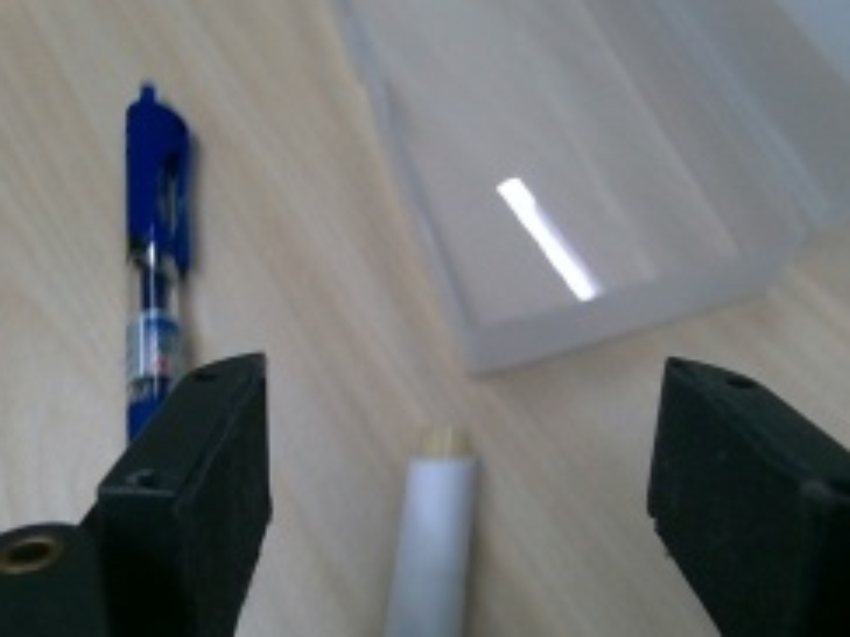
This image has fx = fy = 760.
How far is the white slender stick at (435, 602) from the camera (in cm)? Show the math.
Actual size ≈ 1.4 cm
Endpoints: (391, 597), (468, 606)
Apparent size = √((468 - 391)² + (606 - 597)²) = 78 px
Depth = focal length × actual size / apparent size = 760 × 1.4 / 78 = 13.6 cm
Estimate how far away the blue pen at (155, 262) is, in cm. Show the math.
Actual size ≈ 1.2 cm
Endpoints: (134, 262), (190, 262)
Apparent size = 190 - 134 = 56 px
Depth = focal length × actual size / apparent size = 760 × 1.2 / 56 = 16.3 cm
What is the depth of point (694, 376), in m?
0.09
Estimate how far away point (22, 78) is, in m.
0.22
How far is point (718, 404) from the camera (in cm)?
8.7
